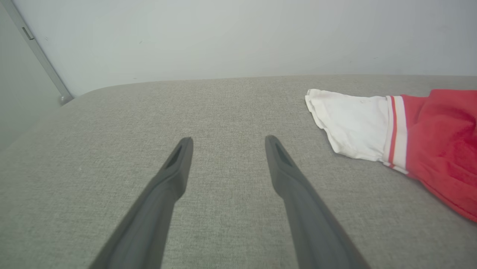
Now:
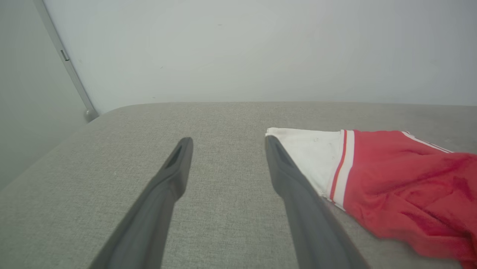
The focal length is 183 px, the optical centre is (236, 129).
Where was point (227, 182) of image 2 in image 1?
[219, 173]
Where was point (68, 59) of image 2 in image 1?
[33, 37]
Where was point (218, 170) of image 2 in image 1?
[208, 159]
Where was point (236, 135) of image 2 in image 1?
[228, 115]
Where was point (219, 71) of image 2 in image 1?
[206, 45]
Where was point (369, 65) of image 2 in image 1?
[373, 34]
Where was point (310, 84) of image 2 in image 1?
[309, 57]
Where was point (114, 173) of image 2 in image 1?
[79, 168]
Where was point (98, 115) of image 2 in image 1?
[72, 99]
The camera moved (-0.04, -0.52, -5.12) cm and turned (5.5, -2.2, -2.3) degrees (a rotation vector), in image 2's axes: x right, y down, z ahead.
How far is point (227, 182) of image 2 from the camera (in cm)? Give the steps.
In image 1: (219, 173)
Lens distortion: small
Without the rotation = (219, 173) rotated by (-5.5, 2.2, 2.3) degrees = (224, 191)
Shift in y = 191 - 182 = 9 px, too small to triangulate
Depth by eye ~ 22.9 cm
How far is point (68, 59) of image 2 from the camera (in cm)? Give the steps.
In image 1: (33, 37)
Lens distortion: too large to triangulate
Depth by eye ~ 62.2 cm
